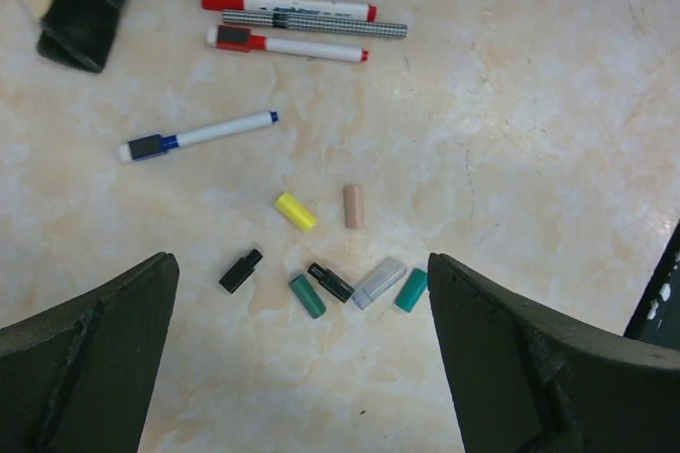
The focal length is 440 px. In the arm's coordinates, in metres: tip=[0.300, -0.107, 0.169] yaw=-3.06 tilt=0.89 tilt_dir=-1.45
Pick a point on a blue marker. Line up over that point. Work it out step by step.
Blue marker: at (152, 145)
Going straight down, the gripper lands at: (311, 243)
Offset right in the image ≈ -0.108 m
Offset up in the image ≈ 0.066 m
Image right, in the arm's axes = (cos(yaw), sin(yaw)) = (cos(-3.06), sin(-3.06)) = (-0.997, -0.082)
Image up, in the arm's axes = (-sin(yaw), cos(yaw)) = (0.082, -0.997)
Move = offset right × image right + offset up × image up = -0.108 × (-0.997, -0.082) + 0.066 × (0.082, -0.997) = (0.113, -0.057) m
New position = tip + move = (0.300, -0.107) + (0.113, -0.057) = (0.413, -0.164) m
Distance to move = √(0.113² + (-0.057)²) = 0.127 m
Lined up to begin with (within 0.02 m)? 0.127 ≥ 0.02, so no
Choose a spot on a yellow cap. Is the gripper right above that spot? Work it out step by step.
Yellow cap: at (289, 206)
Going straight down, the gripper lands at: (311, 243)
Offset right in the image ≈ -0.016 m
Offset up in the image ≈ 0.025 m
Image right, in the arm's axes = (cos(yaw), sin(yaw)) = (cos(-3.06), sin(-3.06)) = (-0.997, -0.082)
Image up, in the arm's axes = (-sin(yaw), cos(yaw)) = (0.082, -0.997)
Move = offset right × image right + offset up × image up = -0.016 × (-0.997, -0.082) + 0.025 × (0.082, -0.997) = (0.018, -0.024) m
New position = tip + move = (0.300, -0.107) + (0.018, -0.024) = (0.318, -0.131) m
Distance to move = √(0.018² + (-0.024)²) = 0.030 m
Lined up (within 0.02 m)? 0.030 ≥ 0.02, so no
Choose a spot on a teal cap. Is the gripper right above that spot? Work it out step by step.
Teal cap: at (301, 287)
Going straight down, the gripper lands at: (311, 243)
Offset right in the image ≈ -0.007 m
Offset up in the image ≈ -0.029 m
Image right, in the arm's axes = (cos(yaw), sin(yaw)) = (cos(-3.06), sin(-3.06)) = (-0.997, -0.082)
Image up, in the arm's axes = (-sin(yaw), cos(yaw)) = (0.082, -0.997)
Move = offset right × image right + offset up × image up = -0.007 × (-0.997, -0.082) + (-0.029) × (0.082, -0.997) = (0.005, 0.029) m
New position = tip + move = (0.300, -0.107) + (0.005, 0.029) = (0.305, -0.078) m
Distance to move = √(0.005² + 0.029²) = 0.029 m
Lined up (within 0.02 m)? 0.029 ≥ 0.02, so no
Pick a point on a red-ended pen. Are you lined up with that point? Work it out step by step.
Red-ended pen: at (229, 38)
Going straight down, the gripper lands at: (311, 243)
Offset right in the image ≈ -0.056 m
Offset up in the image ≈ 0.140 m
Image right, in the arm's axes = (cos(yaw), sin(yaw)) = (cos(-3.06), sin(-3.06)) = (-0.997, -0.082)
Image up, in the arm's axes = (-sin(yaw), cos(yaw)) = (0.082, -0.997)
Move = offset right × image right + offset up × image up = -0.056 × (-0.997, -0.082) + 0.140 × (0.082, -0.997) = (0.067, -0.135) m
New position = tip + move = (0.300, -0.107) + (0.067, -0.135) = (0.367, -0.242) m
Distance to move = √(0.067² + (-0.135)²) = 0.151 m
Lined up (within 0.02 m)? 0.151 ≥ 0.02, so no
